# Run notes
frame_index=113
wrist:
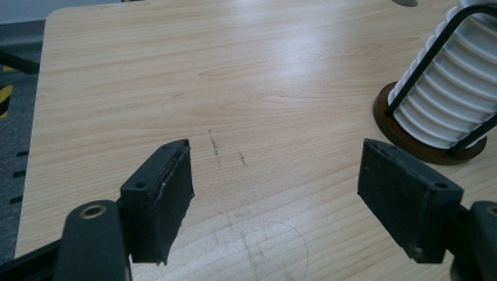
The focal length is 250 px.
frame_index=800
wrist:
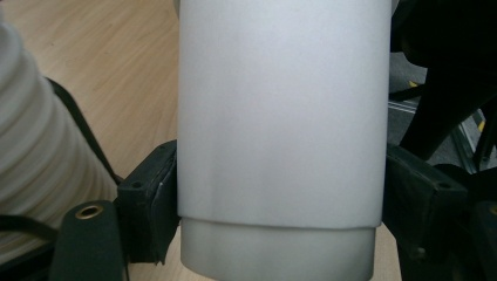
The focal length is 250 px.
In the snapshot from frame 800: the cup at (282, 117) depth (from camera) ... 6.4 cm
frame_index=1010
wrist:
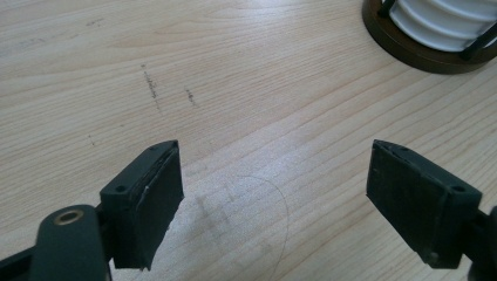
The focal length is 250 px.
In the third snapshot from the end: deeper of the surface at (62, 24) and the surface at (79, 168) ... The surface at (62, 24)
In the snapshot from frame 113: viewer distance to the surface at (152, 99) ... 25.2 cm
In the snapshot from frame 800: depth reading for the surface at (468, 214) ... 6.5 cm
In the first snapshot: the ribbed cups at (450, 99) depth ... 19.9 cm
